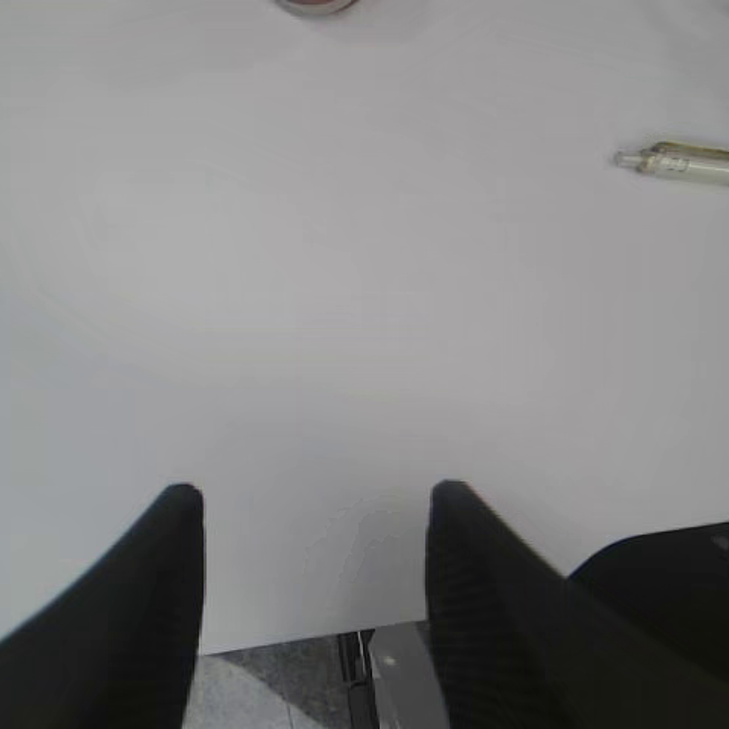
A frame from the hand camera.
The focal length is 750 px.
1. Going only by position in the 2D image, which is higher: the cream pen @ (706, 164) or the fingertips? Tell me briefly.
The cream pen @ (706, 164) is higher in the 2D image.
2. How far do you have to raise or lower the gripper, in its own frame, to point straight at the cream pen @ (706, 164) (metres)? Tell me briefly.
Approximately 0.024 m up.
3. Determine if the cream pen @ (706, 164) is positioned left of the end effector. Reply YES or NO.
NO
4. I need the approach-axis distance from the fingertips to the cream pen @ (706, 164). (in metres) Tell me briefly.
Still 0.247 m.
